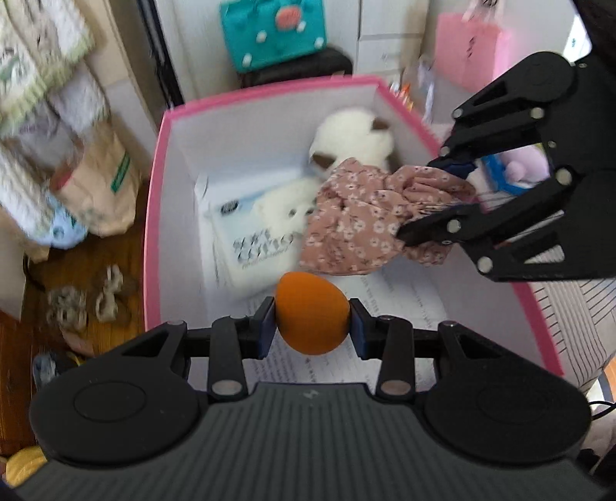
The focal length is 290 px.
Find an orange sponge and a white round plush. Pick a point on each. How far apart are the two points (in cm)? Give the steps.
Orange sponge: at (313, 310), depth ≈ 13.6 cm
White round plush: at (347, 134), depth ≈ 23.5 cm
Difference across the image ≈ 12.8 cm
Depth difference = 23.5 − 13.6 = 9.9 cm
Total distance = √(difference across the image² + depth difference²) = √(12.8² + 9.9²) = 16.2 cm
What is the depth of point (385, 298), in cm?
23.7
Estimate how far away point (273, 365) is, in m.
0.21
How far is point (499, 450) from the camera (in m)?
0.03
